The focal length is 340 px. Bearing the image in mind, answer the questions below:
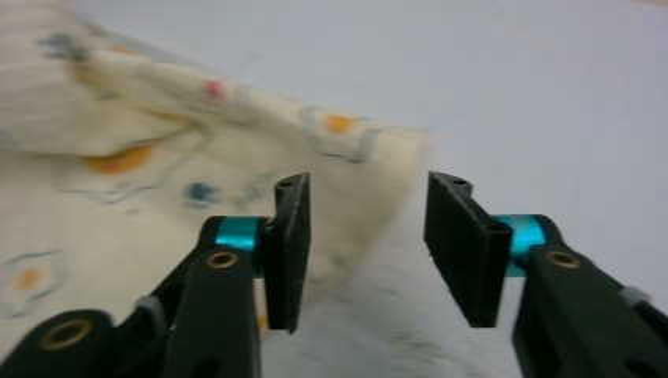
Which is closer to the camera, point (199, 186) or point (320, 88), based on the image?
point (199, 186)

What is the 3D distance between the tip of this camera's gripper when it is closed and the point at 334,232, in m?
0.04

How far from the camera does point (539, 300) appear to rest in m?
0.07

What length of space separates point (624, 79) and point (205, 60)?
0.853 ft

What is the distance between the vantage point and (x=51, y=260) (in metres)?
0.15

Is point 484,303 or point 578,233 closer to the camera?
point 484,303

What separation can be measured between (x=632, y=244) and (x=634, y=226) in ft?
0.03

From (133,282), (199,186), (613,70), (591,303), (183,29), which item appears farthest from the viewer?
(183,29)

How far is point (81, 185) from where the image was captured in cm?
17.5

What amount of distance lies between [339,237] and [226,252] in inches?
3.39

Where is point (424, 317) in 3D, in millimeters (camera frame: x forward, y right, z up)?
(131, 35, -49)

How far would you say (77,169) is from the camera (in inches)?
7.11

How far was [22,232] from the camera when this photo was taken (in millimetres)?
161

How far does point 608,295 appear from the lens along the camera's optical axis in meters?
0.06

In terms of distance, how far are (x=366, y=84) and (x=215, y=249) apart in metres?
0.16

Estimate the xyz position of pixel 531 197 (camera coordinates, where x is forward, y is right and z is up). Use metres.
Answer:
(0.158, 0.092, -0.004)

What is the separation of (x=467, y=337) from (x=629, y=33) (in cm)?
23.4

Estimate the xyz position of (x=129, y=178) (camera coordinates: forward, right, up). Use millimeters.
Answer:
(175, -105, 6)

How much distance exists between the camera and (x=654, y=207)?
15.2 centimetres

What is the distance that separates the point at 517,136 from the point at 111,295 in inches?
8.12

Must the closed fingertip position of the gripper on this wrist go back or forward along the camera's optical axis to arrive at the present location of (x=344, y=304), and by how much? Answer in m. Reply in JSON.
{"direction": "forward", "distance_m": 0.023}

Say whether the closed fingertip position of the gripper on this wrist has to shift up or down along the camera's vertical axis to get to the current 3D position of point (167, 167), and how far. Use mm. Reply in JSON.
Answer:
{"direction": "up", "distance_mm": 20}

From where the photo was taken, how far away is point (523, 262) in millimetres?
78

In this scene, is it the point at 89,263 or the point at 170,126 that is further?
the point at 170,126

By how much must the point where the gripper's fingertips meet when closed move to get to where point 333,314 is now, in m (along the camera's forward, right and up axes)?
(0.021, -0.009, -0.040)

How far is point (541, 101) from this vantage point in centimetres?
19.2

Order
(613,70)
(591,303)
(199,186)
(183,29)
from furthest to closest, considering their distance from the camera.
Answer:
(183,29), (613,70), (199,186), (591,303)
